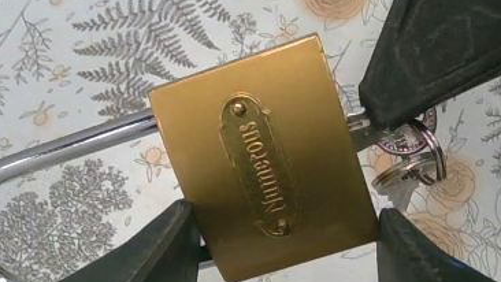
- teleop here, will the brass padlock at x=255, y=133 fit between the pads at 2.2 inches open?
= Yes.
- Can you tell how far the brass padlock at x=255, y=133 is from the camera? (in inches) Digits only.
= 5.2
